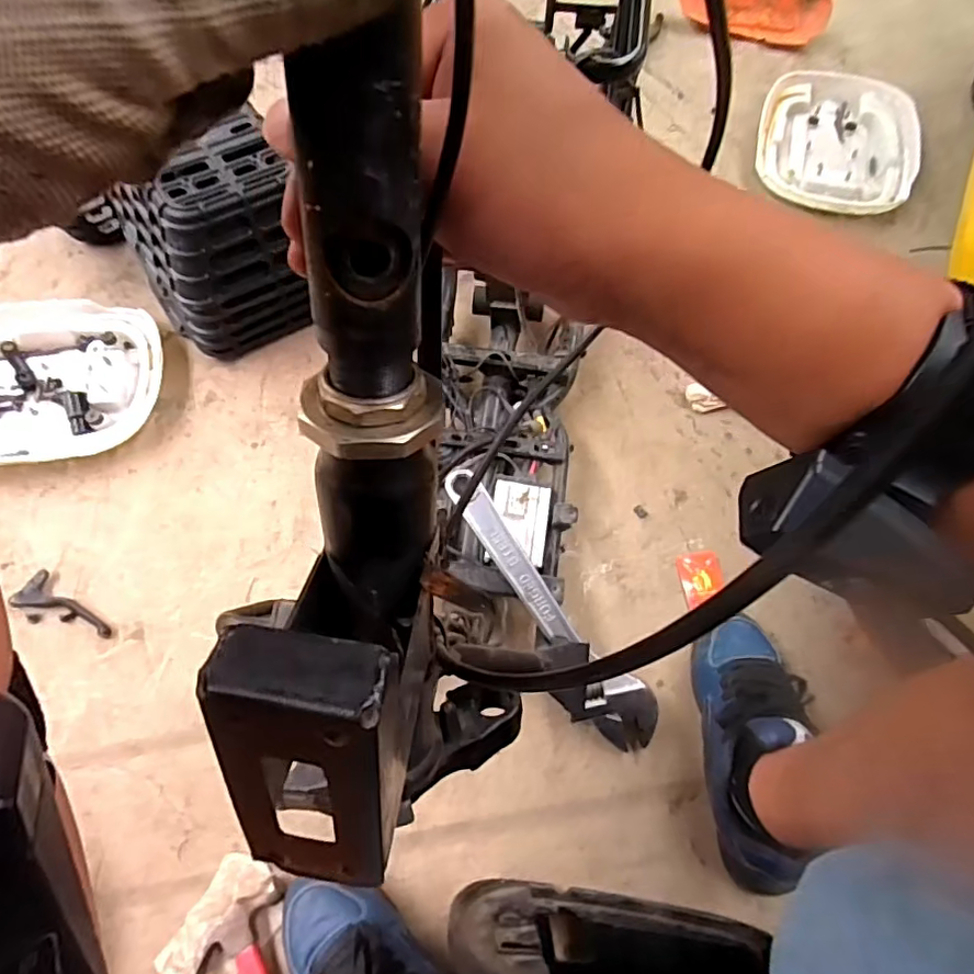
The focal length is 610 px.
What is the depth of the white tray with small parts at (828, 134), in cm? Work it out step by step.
Opposite edges: (756, 143), (921, 143)
Actual size ≈ 30.8 cm
Apparent size = 921 - 756 = 165 px
Distance from the camera = focal length * actual size / apparent size = 610 * 30.8 / 165 = 113.9 cm
